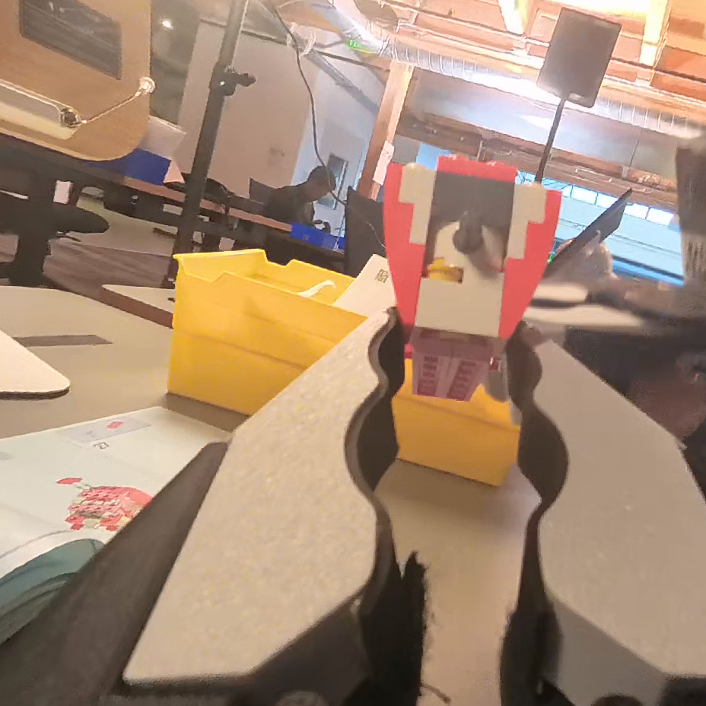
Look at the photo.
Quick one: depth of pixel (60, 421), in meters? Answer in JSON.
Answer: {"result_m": 0.386}
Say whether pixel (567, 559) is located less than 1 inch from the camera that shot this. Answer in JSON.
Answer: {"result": false}
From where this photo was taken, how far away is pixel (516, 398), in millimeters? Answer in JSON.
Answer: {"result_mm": 126}
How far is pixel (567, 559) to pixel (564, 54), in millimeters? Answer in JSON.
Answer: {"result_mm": 2703}
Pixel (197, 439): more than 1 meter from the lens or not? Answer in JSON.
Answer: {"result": false}
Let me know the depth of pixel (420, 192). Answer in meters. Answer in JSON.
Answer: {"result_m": 0.120}
